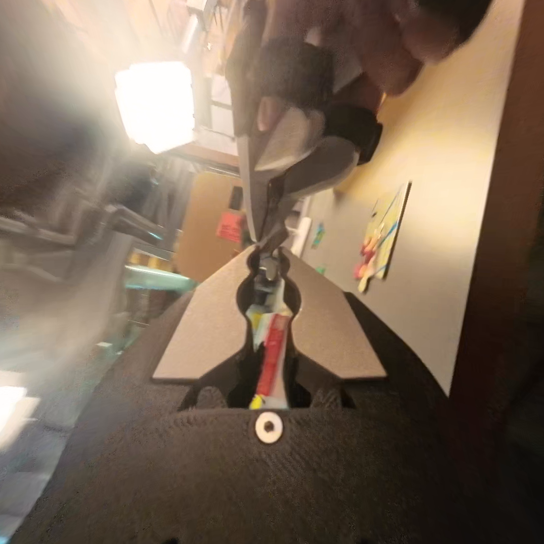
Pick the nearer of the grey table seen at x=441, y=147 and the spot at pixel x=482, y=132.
the spot at pixel x=482, y=132

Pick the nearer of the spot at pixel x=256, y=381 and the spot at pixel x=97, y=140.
the spot at pixel x=256, y=381

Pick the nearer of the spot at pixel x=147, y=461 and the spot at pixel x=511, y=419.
the spot at pixel x=147, y=461

